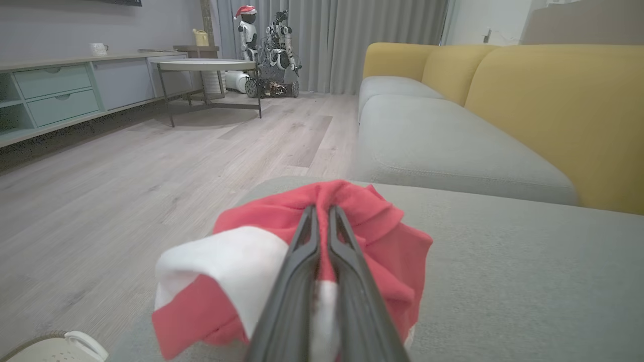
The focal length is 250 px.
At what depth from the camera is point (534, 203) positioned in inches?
17.25

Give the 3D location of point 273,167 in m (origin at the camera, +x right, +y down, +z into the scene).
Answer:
(-0.271, -0.139, 1.382)

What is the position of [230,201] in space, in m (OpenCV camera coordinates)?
(-0.400, 0.042, 1.074)

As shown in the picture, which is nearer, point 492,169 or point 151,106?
point 492,169

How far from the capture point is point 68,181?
3.784 ft

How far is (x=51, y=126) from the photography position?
4.455 feet

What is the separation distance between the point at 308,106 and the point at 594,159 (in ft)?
8.162

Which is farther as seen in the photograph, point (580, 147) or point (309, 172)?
point (309, 172)

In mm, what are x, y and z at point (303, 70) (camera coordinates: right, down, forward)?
(-278, -1784, 3577)

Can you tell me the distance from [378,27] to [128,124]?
3.108m

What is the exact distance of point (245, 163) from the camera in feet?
4.644

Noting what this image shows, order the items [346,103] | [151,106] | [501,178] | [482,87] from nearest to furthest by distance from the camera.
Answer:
[501,178], [482,87], [151,106], [346,103]

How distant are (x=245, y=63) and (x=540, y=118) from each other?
1949 millimetres

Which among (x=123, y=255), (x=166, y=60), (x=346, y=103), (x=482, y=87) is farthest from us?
(x=346, y=103)

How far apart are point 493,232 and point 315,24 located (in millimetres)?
3767

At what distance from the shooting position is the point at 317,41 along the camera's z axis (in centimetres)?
339.0

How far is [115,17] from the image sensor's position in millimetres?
1908

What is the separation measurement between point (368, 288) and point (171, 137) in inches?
80.34

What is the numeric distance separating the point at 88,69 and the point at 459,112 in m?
2.225

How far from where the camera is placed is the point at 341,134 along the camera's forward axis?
1.949 meters

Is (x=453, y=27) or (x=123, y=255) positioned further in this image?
(x=453, y=27)

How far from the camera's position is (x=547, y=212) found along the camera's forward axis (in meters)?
0.407

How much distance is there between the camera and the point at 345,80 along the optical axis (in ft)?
11.759
